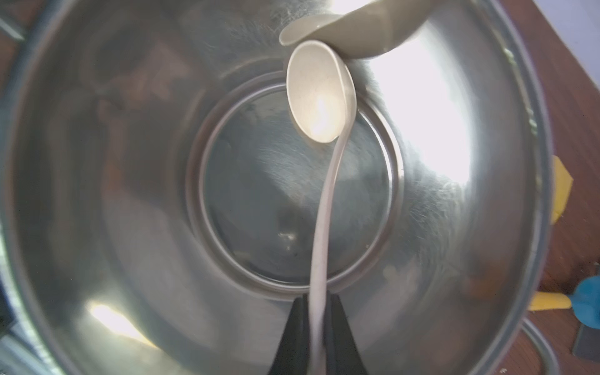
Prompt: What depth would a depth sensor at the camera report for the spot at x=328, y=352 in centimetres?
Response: 6.1 cm.

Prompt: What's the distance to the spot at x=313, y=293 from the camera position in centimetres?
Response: 8.6 cm.

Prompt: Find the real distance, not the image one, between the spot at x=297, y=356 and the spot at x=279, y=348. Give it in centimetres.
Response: 0.7 cm.

